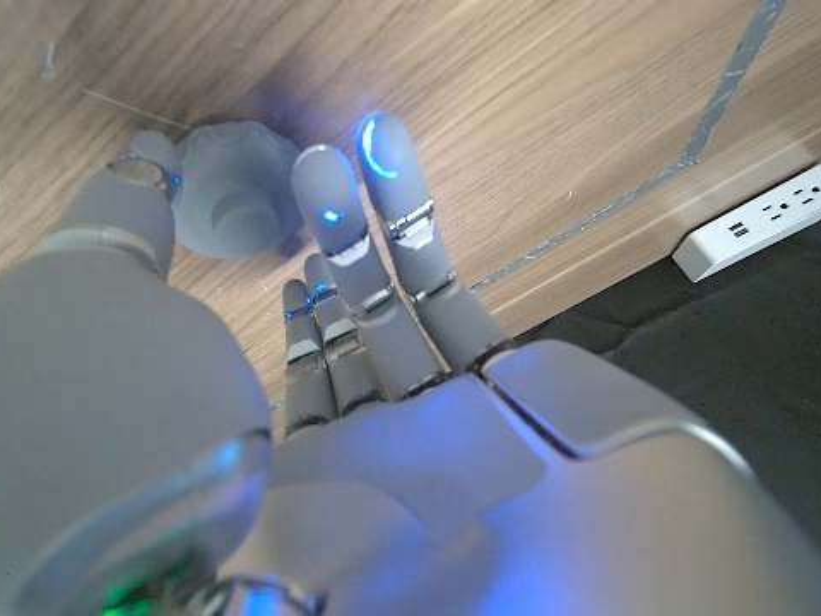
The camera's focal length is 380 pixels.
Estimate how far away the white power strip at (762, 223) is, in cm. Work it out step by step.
Real span: about 5.1 cm
Edge pixels: (751, 200), (772, 243)
Span in pixels = sqrt((772 - 751)^2 + (243 - 200)^2) = 48 px
Depth = focal length * real span / span in pixels = 380 * 5.1 / 48 = 40.4 cm
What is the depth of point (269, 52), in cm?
12.3
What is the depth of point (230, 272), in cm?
20.6
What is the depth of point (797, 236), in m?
0.454
